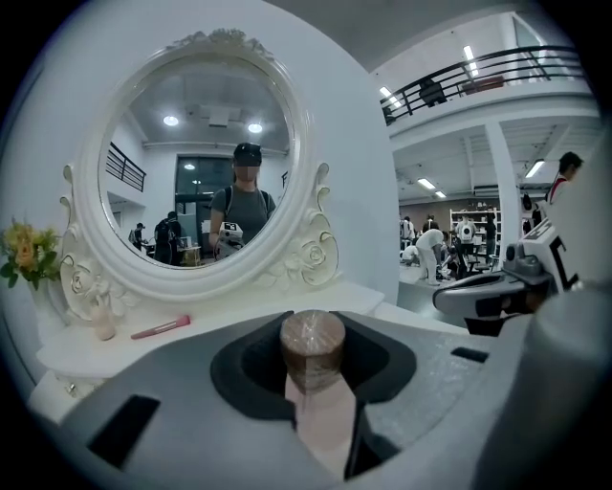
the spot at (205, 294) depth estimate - 22 cm
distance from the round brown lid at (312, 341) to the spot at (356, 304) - 25 cm
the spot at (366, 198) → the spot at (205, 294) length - 55 cm
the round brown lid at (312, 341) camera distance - 6 cm
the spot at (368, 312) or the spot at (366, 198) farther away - the spot at (366, 198)
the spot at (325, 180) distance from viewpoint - 35 cm
